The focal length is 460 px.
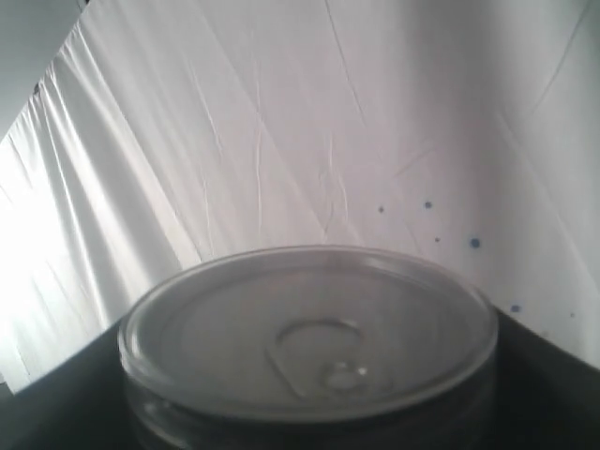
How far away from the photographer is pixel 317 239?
1.911 feet

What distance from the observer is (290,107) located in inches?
21.38

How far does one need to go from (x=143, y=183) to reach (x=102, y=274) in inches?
10.28

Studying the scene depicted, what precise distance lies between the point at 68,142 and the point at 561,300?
0.812 metres

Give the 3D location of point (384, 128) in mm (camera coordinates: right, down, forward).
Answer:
(90, -78, 483)

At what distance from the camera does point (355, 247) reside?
0.546m

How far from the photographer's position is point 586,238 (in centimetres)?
41.1

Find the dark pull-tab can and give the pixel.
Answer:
[309,342]

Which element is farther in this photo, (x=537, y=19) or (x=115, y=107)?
(x=115, y=107)

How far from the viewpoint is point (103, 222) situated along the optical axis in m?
0.855

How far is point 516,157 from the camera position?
42.2 centimetres

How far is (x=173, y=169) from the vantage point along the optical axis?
27.57 inches

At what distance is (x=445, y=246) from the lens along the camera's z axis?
48.9 cm

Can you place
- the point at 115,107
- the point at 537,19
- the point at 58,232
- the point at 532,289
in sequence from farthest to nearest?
the point at 58,232
the point at 115,107
the point at 532,289
the point at 537,19

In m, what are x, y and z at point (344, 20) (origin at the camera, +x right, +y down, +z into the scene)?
(0.046, -0.185, 0.468)

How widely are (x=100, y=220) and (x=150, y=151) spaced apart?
0.733 ft

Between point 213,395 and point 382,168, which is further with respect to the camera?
point 382,168

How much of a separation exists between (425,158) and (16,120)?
2.798 ft
